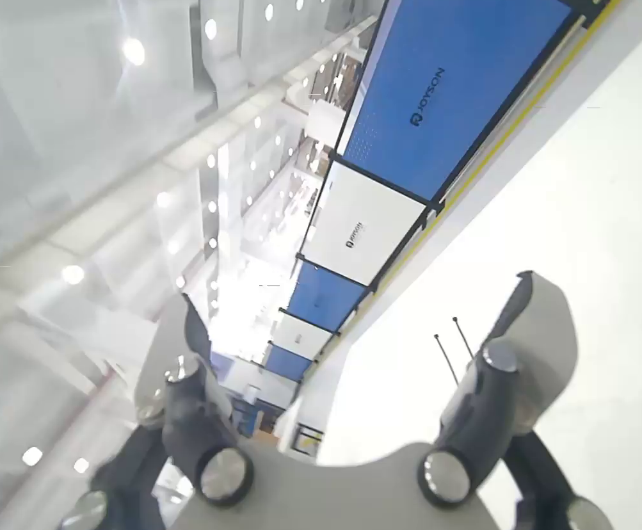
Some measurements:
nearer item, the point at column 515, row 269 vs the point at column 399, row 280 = point at column 515, row 269
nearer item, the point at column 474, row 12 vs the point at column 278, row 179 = point at column 474, row 12
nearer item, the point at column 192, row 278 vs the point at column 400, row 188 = point at column 400, row 188
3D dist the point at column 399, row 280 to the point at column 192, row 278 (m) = 4.12
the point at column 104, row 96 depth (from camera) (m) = 3.02
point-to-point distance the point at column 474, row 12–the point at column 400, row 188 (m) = 1.19
